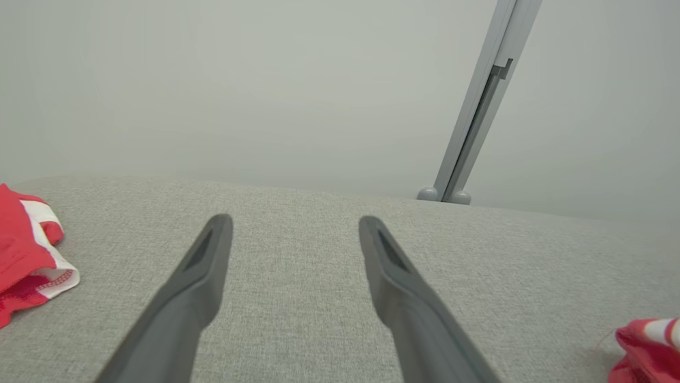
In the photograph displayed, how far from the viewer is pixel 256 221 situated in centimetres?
31.3

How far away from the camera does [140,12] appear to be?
1.755ft

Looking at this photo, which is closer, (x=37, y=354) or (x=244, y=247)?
(x=37, y=354)

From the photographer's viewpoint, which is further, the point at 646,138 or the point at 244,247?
the point at 646,138

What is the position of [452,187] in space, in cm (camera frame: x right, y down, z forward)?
(23.8, -0.9, 73.7)

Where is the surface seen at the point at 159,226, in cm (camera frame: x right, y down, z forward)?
(-16.2, 3.1, 28.4)

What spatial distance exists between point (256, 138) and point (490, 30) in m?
0.45

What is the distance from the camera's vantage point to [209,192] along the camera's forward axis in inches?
14.07

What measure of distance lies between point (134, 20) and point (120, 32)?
0.116 feet

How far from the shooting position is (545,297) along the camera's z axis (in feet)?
0.90

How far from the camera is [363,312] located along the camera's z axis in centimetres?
23.0

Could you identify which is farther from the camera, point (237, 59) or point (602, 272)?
point (237, 59)

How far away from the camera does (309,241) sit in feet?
0.97

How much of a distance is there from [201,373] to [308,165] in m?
0.54

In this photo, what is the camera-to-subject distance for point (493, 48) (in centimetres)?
60.0

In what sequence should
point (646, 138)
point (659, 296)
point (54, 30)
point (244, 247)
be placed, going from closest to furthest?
point (244, 247)
point (659, 296)
point (54, 30)
point (646, 138)

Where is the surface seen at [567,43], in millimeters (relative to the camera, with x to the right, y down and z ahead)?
(381, -248, 597)

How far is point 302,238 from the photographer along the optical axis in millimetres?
297

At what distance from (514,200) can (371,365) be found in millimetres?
662

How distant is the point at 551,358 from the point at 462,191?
542 mm

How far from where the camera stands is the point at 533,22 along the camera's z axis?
0.58 m

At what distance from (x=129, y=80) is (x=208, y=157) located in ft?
0.66

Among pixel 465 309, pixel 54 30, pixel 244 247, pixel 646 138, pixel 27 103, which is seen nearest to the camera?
pixel 465 309
